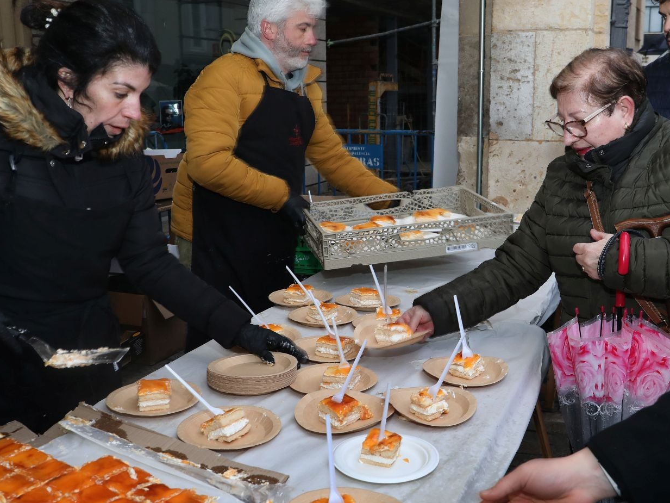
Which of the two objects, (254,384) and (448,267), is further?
(448,267)

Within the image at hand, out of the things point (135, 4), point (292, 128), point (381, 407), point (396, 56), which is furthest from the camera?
point (396, 56)

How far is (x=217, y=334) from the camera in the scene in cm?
254

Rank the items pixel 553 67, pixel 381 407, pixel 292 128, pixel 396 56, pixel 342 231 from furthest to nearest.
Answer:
pixel 396 56, pixel 553 67, pixel 292 128, pixel 342 231, pixel 381 407

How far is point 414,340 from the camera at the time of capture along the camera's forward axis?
2.64 meters

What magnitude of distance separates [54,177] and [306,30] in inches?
72.4

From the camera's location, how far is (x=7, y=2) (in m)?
7.31

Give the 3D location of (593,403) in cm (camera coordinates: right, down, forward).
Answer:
(81, 48, 227)

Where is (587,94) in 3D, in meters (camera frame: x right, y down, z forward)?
(0.85, -0.52, 2.46)

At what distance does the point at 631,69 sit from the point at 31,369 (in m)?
2.22

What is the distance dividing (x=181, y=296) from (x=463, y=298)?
40.5 inches

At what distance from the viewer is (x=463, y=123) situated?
5893 millimetres

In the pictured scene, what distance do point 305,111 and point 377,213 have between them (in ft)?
2.26

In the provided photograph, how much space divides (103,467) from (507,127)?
4.59 metres

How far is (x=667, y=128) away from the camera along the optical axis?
247cm

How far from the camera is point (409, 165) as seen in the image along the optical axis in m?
16.7

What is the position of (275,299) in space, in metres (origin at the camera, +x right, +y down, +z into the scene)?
(-0.27, 0.22, 3.39)

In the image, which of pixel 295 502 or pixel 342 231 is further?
pixel 342 231

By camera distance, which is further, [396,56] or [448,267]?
[396,56]

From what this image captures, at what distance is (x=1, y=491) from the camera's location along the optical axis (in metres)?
1.55

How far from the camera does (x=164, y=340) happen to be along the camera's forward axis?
584 cm

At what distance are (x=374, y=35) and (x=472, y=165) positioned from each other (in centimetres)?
1154

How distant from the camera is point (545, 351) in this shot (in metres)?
2.85
